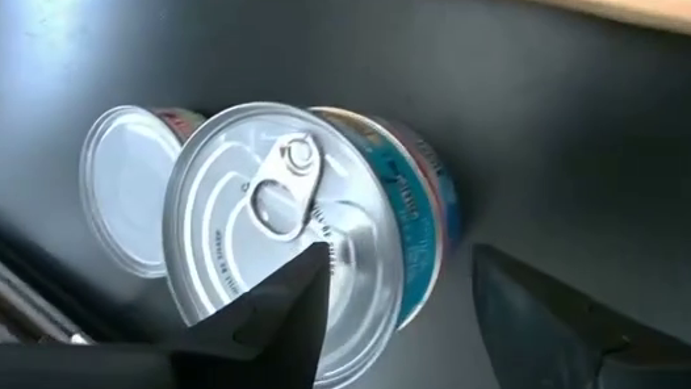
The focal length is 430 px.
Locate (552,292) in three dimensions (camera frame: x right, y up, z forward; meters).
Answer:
(0.037, -0.017, 0.075)

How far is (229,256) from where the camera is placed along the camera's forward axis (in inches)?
5.21

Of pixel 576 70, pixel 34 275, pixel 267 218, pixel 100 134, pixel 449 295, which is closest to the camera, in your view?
pixel 267 218

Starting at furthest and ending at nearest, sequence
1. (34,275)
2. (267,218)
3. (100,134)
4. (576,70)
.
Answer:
1. (34,275)
2. (100,134)
3. (576,70)
4. (267,218)

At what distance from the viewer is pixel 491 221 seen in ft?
0.567

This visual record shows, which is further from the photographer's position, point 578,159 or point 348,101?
point 348,101

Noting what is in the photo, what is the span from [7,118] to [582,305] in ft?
1.252

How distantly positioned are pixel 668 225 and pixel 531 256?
47 millimetres

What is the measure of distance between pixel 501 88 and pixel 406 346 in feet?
0.400

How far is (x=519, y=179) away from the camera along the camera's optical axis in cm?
16.5

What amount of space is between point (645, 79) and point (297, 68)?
0.139 metres

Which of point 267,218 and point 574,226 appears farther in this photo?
point 574,226

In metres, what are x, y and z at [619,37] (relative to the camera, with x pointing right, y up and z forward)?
(0.093, 0.053, 0.142)

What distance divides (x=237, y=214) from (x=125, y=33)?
17.9 centimetres

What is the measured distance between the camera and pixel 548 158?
0.159 m

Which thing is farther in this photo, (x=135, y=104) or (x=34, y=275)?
(x=34, y=275)

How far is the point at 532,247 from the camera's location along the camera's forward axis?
167mm

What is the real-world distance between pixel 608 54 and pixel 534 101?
0.028 meters

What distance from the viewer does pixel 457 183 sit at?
17.5 cm

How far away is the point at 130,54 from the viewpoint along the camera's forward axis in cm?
24.6

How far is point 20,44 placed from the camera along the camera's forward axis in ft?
0.941

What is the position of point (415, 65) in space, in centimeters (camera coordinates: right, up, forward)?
(2.9, 5.3, 17.3)

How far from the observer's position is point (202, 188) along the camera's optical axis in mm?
133
